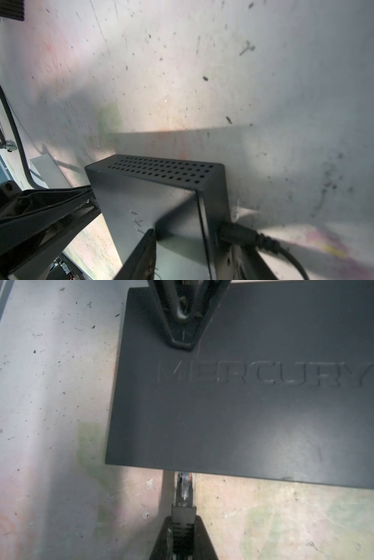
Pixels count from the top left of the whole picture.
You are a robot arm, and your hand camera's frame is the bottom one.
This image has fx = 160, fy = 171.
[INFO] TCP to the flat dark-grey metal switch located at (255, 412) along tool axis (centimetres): 2.4
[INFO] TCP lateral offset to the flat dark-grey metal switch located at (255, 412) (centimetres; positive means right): 4.4
